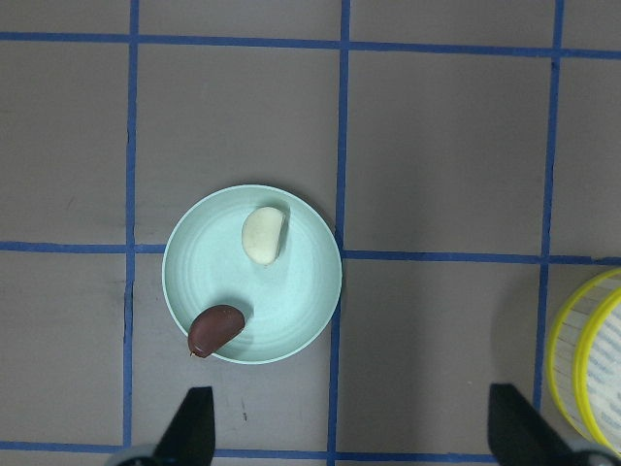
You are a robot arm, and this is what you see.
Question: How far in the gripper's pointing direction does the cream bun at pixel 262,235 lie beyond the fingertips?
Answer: 0.327 meters ahead.

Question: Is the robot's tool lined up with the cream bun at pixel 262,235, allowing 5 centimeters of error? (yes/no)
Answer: No.

